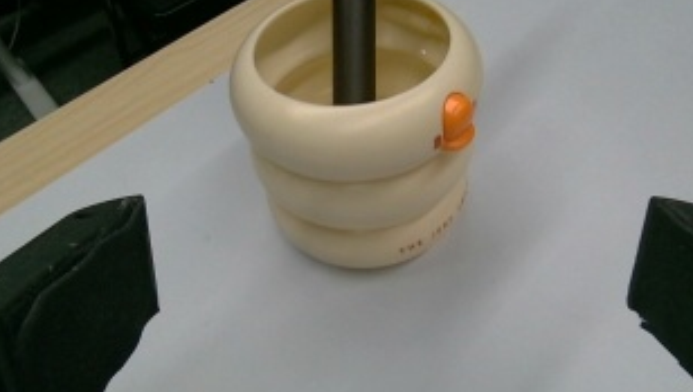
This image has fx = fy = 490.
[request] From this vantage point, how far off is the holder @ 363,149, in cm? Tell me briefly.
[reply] The holder @ 363,149 is at a depth of 17.5 cm.
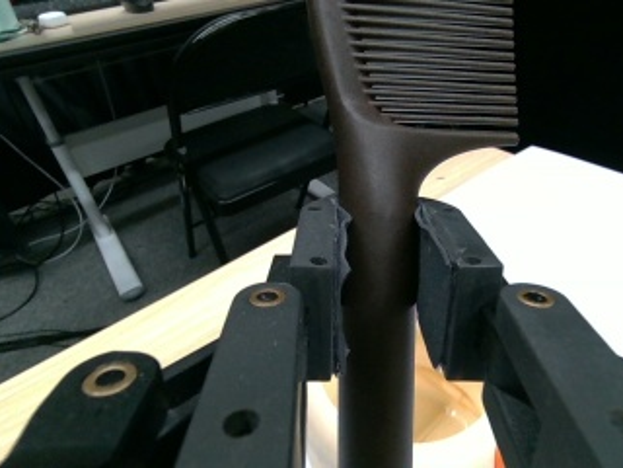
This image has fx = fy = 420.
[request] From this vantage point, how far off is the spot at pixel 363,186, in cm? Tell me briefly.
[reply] The spot at pixel 363,186 is at a depth of 10.0 cm.
